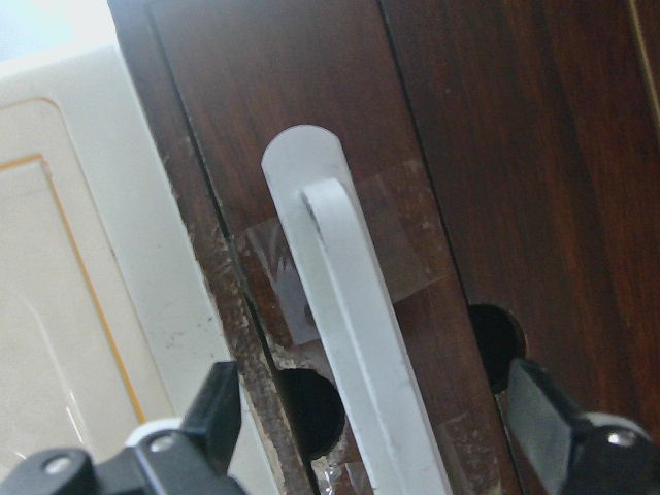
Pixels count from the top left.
Prompt: How far from the camera would you say point [441, 174] is?
Response: 0.187 m.

Prompt: For this image, determine the depth of point [543, 83].
Response: 0.190 m.

Prompt: camera to point [436, 74] distance pls
Response: 0.183 m.

Prompt: I need to know: is point [19, 194] over 0.076 m from the camera? True or false?
Response: True.

Prompt: Please tell me whether point [123, 309] or point [203, 480] is farther from the camera.
Response: Point [123, 309].

Prompt: How far away from the viewer does point [367, 417] sit?
Response: 0.175 m.

Prompt: I want to know how far point [436, 74] is from point [367, 417].
Response: 0.130 m.

